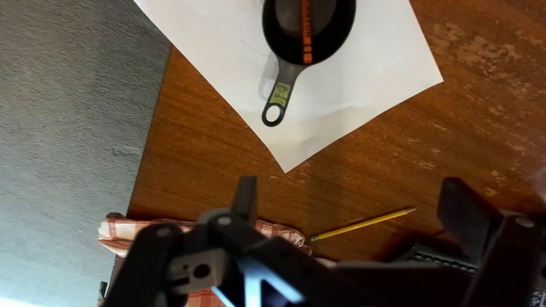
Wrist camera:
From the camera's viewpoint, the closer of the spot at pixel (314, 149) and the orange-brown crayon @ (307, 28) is the orange-brown crayon @ (307, 28).
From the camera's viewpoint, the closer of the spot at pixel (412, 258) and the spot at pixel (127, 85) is the spot at pixel (412, 258).
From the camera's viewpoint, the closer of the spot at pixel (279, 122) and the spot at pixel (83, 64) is the spot at pixel (279, 122).
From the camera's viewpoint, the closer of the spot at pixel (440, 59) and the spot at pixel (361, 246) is the spot at pixel (440, 59).
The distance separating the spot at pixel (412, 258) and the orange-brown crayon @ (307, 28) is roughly 41.8 centimeters.
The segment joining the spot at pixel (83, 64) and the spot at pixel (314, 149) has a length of 102.7 centimeters.
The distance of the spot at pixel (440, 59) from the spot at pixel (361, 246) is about 33.5 centimeters.
